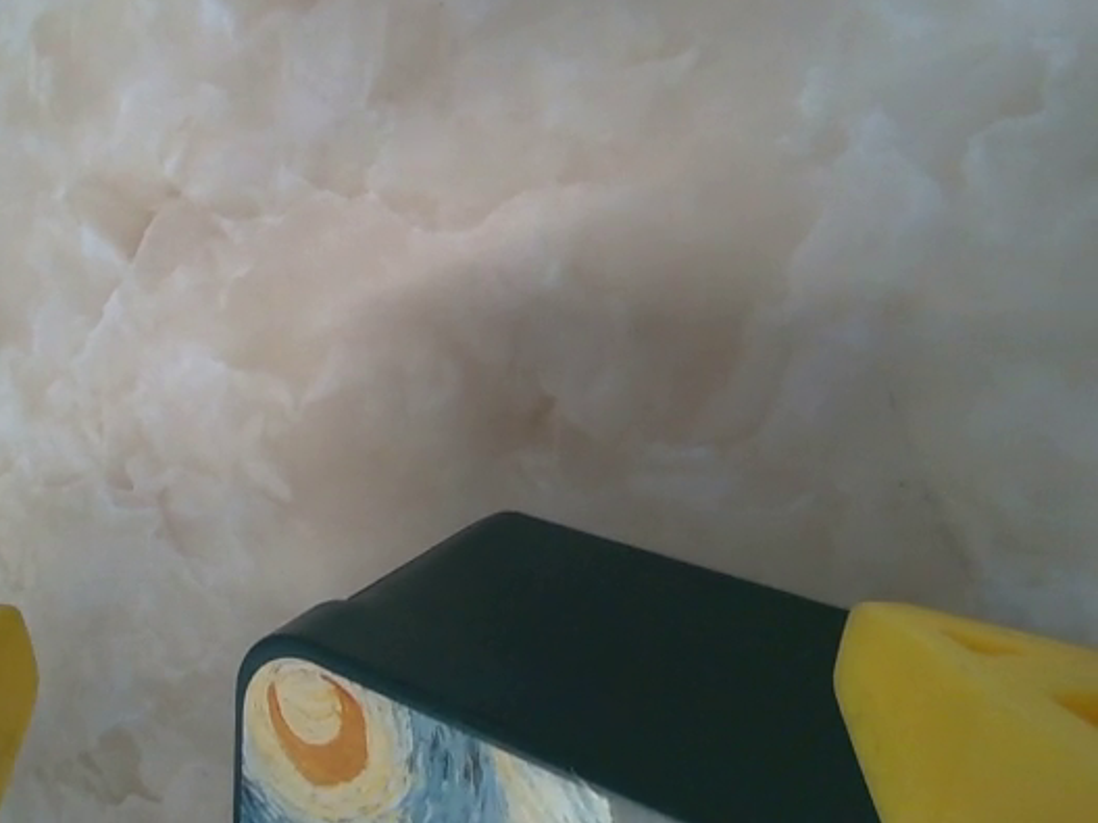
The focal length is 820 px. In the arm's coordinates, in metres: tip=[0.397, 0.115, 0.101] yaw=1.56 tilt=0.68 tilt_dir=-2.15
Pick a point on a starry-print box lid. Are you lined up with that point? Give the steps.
Starry-print box lid: pixel (665, 682)
Going straight down, the gripper lands at: (682, 468)
Error right in the picture ≈ 0.014 m (measured in the arm's xy plane; from this camera angle, the point appears left of the landing spot)
Error up in the picture ≈ -0.019 m
Picture right, in the arm's axes = (cos(yaw), sin(yaw)) = (cos(1.56), sin(1.56)) = (0.011, 1.000)
Picture up, in the arm's axes = (-sin(yaw), cos(yaw)) = (-1.000, 0.011)
Move = error right × picture right + error up × picture up = 0.014 × (0.011, 1.000) + (-0.019) × (-1.000, 0.011) = (0.019, 0.014) m
Target = tip + move = (0.397, 0.115) + (0.019, 0.014) = (0.416, 0.129) m
Distance to move = √(0.019² + 0.014²) = 0.024 m
Lined up (within 0.02 m)? 0.024 ≥ 0.02, so no
